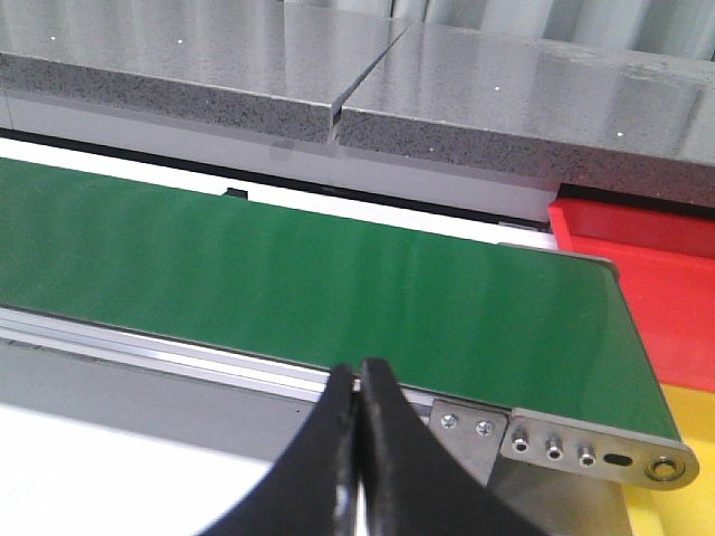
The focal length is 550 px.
> What's the planar correction from the current tool axis to the yellow tray at <680, 508>?
6.6 inches right and 6.1 inches down.
> In the direction the fingers point, how far is the yellow tray at <680, 508> ahead of the jaws?
Estimated 5.0 inches.
> how far r the fingers from the red tray at <636, 278>
Something like 17.3 inches.
